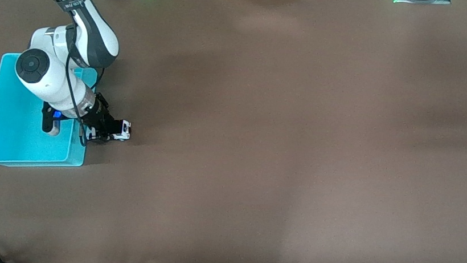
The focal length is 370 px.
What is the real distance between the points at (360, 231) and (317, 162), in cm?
22.1
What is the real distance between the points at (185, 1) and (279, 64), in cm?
39.1
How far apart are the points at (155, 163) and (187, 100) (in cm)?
21.0
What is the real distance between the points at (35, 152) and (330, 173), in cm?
85.7
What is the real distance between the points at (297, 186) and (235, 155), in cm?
19.7
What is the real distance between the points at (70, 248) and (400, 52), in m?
1.116
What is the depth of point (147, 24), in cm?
121.2
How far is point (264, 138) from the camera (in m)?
1.093
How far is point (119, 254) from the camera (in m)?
0.987
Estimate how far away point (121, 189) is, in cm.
104.4
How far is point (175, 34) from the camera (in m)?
1.205
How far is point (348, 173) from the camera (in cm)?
105.7
